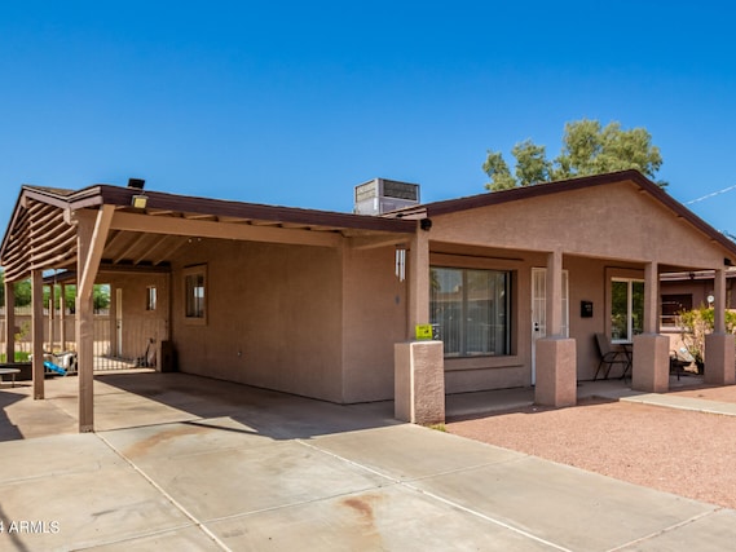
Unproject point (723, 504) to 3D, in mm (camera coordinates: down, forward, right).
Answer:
(1887, 4707, 2933)

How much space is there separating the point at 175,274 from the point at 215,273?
2534mm

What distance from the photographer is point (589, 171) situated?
3238 centimetres

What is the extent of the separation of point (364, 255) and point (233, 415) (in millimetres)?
3136

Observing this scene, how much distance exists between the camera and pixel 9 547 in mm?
3797

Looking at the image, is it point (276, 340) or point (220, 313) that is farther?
point (220, 313)

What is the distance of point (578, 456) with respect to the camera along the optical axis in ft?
20.3

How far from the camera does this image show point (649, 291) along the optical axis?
11159 mm

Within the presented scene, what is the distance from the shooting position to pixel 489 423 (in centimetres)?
784

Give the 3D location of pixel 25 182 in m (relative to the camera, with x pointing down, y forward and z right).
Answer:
(-1.42, 8.98, -5.22)

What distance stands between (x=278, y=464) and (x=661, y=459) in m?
4.04

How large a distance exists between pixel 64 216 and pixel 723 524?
7628 millimetres

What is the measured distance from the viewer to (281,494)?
486cm

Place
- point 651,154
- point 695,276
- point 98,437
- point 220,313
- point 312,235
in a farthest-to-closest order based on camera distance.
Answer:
point 651,154 → point 695,276 → point 220,313 → point 312,235 → point 98,437

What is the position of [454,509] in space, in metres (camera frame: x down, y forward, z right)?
(1.82, 4.49, 0.67)

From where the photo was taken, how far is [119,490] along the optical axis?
16.2ft

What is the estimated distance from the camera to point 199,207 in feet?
21.1

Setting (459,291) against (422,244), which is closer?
(422,244)

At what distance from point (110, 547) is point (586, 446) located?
16.6ft

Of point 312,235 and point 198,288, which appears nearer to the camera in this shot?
point 312,235

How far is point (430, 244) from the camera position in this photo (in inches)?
384

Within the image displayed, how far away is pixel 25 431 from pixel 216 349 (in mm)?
5854

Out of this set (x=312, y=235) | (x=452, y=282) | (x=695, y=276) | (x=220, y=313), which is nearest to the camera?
(x=312, y=235)
